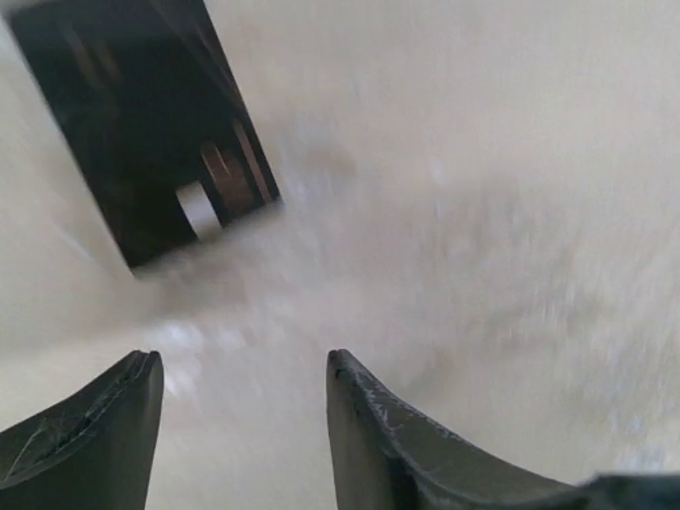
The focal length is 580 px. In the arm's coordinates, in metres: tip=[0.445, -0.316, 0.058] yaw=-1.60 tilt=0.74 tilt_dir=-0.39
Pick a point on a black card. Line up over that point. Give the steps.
Black card: at (120, 44)
Where the gripper would land: (209, 324)
Error right in the image ~ -0.025 m
Error up in the image ~ 0.084 m
Image right, in the arm's axes = (cos(yaw), sin(yaw)) = (cos(-1.60), sin(-1.60)) = (-0.029, -1.000)
Image up, in the arm's axes = (-sin(yaw), cos(yaw)) = (1.000, -0.029)
Move = error right * image right + error up * image up = -0.025 * (-0.029, -1.000) + 0.084 * (1.000, -0.029) = (0.085, 0.023) m
Target = tip + move = (0.445, -0.316) + (0.085, 0.023) = (0.530, -0.293) m
Distance to move = sqrt(0.085**2 + 0.023**2) = 0.088 m
Lined up before moving (within 0.02 m)? 0.088 >= 0.02, so no
